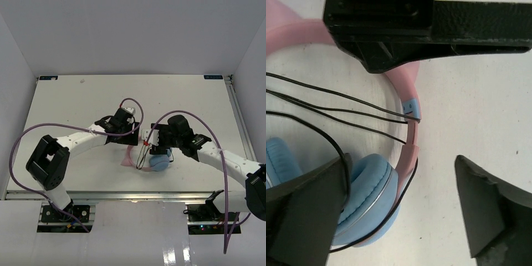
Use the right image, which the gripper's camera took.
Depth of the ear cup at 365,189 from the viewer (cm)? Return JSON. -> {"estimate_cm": 17.8}
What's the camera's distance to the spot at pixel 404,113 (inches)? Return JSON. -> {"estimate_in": 9.6}
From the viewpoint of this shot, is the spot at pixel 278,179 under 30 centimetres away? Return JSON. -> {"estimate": true}
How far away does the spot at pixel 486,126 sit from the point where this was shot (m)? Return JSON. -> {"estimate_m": 0.332}
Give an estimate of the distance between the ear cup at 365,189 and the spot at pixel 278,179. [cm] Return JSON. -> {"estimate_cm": 6.3}
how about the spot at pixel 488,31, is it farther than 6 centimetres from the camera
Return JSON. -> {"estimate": true}
